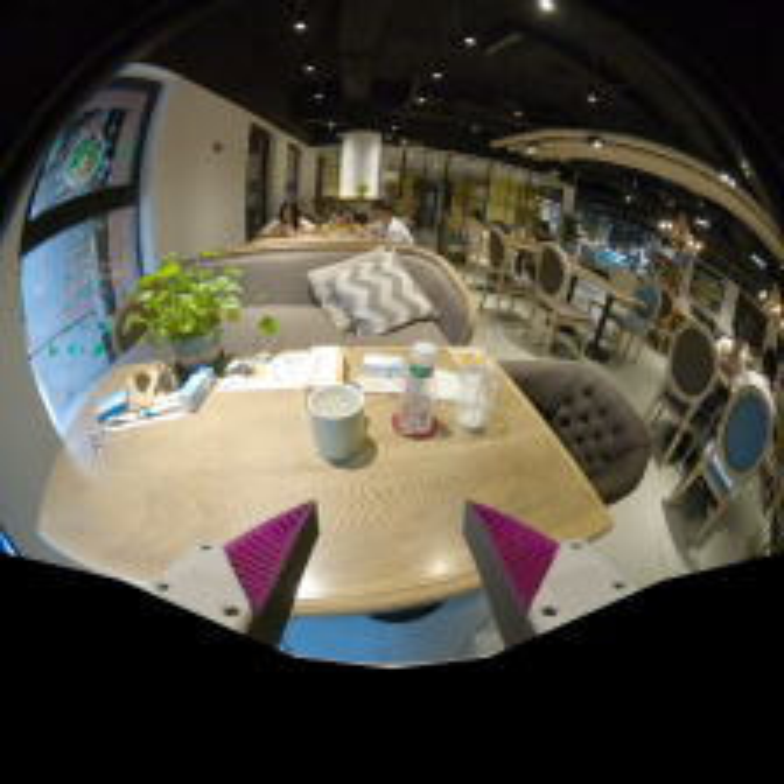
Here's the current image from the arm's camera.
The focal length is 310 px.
Would the white mug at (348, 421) fit inside a box that only just holds the patterned cushion at (379, 299)?

yes

Does the patterned cushion at (379, 299) need a smaller clear spot on the shelf than the white mug before the robot sets it down?

no

In the camera image, which one lacks the other on its right side: the green potted plant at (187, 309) or the white mug?

the white mug

To find the green potted plant in a copy of this photo rotated 180 degrees, should you look on the right or left?

right

